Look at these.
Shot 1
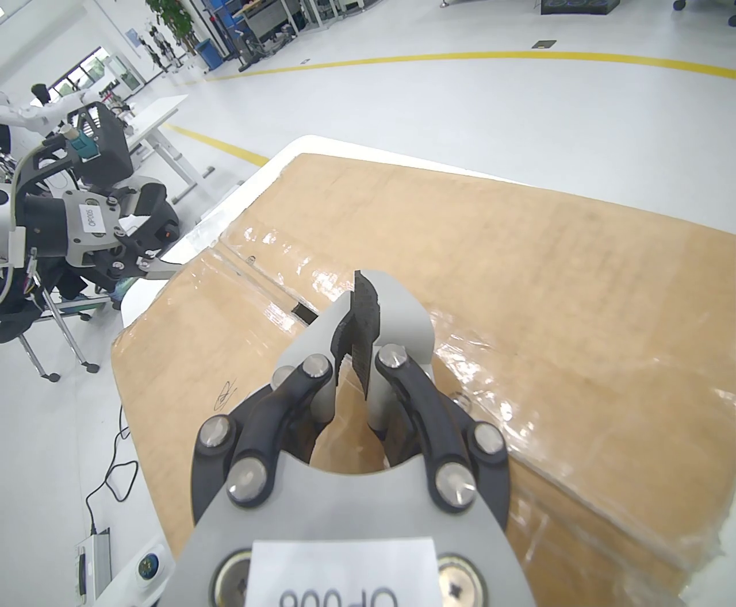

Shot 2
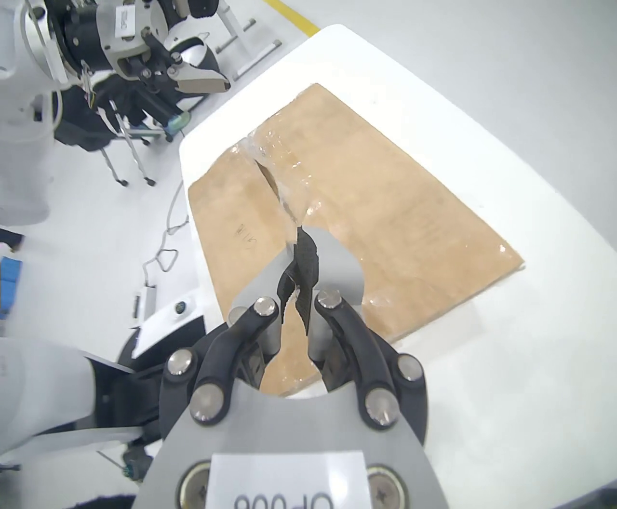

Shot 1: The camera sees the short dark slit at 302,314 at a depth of 15.3 centimeters.
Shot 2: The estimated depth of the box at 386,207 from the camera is 19.8 centimeters.
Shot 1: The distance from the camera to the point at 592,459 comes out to 7.4 centimeters.
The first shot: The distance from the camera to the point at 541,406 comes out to 8.6 centimeters.
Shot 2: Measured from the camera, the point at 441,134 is 36.5 centimeters away.
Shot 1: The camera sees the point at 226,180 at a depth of 222.0 centimeters.
